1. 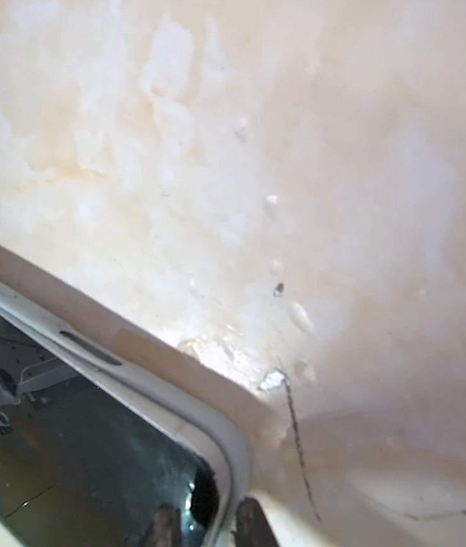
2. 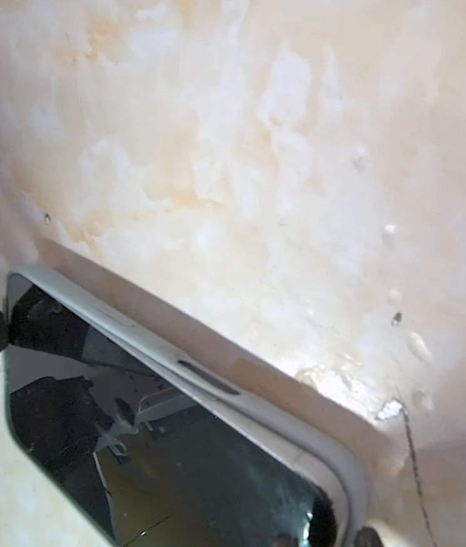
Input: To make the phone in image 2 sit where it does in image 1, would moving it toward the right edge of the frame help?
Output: no
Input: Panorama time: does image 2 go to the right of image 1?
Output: no
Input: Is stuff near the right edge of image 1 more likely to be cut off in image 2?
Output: yes
